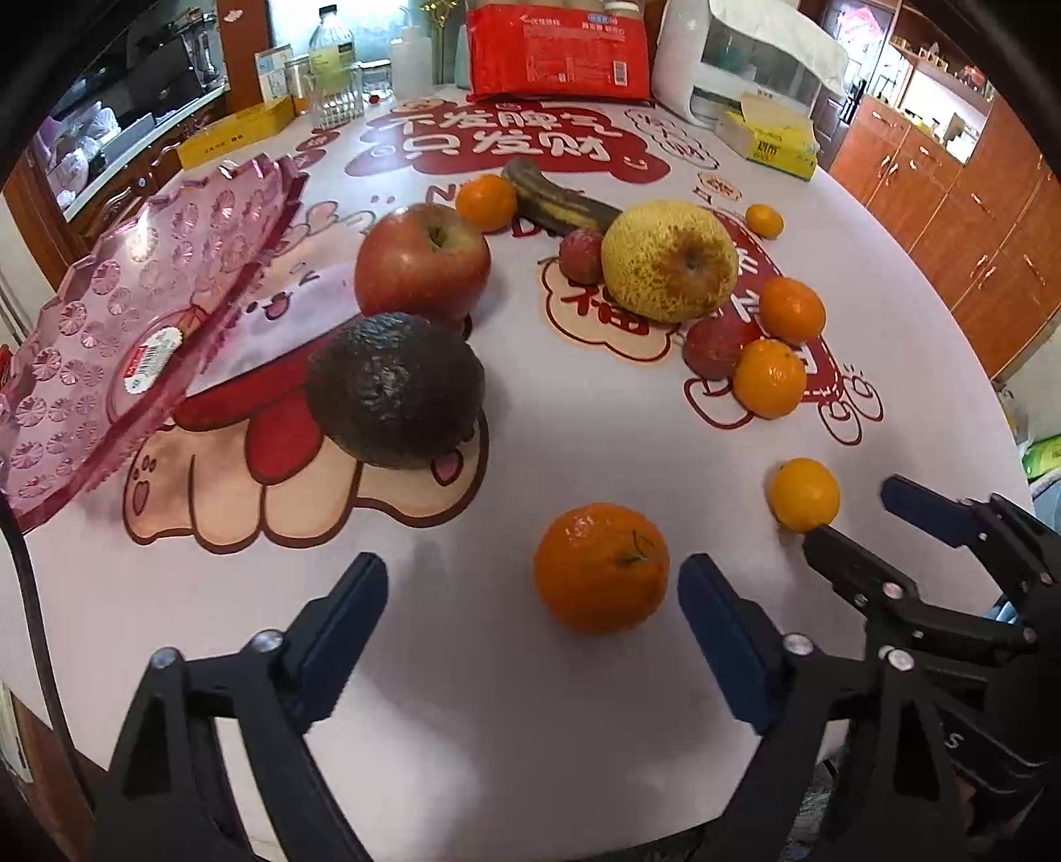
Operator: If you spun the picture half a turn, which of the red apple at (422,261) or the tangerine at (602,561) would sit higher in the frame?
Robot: the tangerine
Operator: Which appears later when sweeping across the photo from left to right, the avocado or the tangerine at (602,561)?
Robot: the tangerine
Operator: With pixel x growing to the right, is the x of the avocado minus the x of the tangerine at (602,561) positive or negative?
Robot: negative
